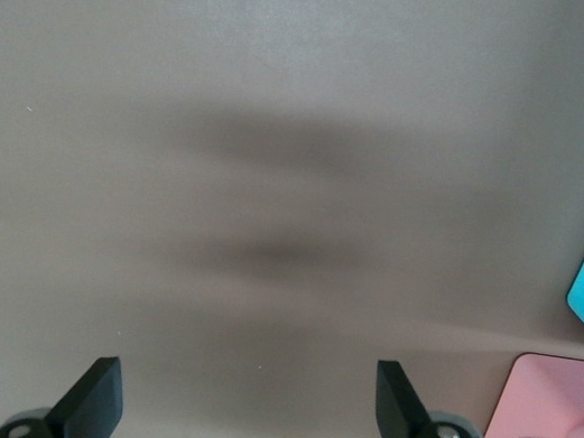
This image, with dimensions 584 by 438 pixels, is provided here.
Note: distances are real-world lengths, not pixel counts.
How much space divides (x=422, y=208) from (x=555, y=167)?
0.102 meters

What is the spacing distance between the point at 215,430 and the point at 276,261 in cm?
18.6

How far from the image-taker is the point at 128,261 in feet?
1.147

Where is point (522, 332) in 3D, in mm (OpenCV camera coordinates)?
(197, 96, 373)

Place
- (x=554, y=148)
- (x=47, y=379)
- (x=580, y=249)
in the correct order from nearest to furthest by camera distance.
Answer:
(x=554, y=148), (x=580, y=249), (x=47, y=379)

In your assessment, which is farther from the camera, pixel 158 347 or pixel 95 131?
pixel 158 347

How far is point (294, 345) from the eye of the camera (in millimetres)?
376

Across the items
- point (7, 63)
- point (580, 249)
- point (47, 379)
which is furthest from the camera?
point (47, 379)

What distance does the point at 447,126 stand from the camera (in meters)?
0.314

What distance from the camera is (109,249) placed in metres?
0.346

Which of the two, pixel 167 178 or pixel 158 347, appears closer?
pixel 167 178

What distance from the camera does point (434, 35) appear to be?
294 millimetres

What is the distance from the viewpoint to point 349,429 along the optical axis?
1.340 feet

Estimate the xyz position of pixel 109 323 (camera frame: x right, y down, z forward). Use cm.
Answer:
(-15.7, 9.0, 36.9)

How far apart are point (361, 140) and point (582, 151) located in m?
0.163

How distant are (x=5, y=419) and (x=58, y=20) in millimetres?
366

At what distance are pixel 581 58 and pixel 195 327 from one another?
1.163ft

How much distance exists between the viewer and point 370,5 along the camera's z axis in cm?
28.7

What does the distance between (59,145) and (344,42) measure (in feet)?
0.723

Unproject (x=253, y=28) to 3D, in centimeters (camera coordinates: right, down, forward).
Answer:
(-2.6, -12.9, 29.1)

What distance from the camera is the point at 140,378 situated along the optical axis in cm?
38.8

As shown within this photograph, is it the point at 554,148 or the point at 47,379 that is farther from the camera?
the point at 47,379

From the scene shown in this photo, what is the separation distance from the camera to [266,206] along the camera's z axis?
334mm
